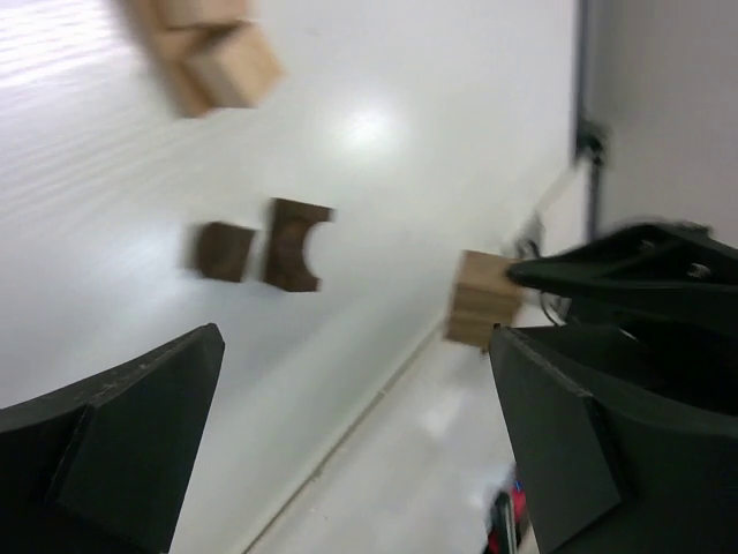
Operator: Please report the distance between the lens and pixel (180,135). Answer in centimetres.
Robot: 24.7 cm
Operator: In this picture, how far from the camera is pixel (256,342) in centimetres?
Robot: 32.5 cm
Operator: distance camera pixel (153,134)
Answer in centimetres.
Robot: 23.6 cm
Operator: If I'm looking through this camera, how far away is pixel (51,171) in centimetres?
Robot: 20.6 cm
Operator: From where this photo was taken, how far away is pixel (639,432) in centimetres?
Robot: 6.4 cm
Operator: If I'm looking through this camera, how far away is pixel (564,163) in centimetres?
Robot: 71.9 cm
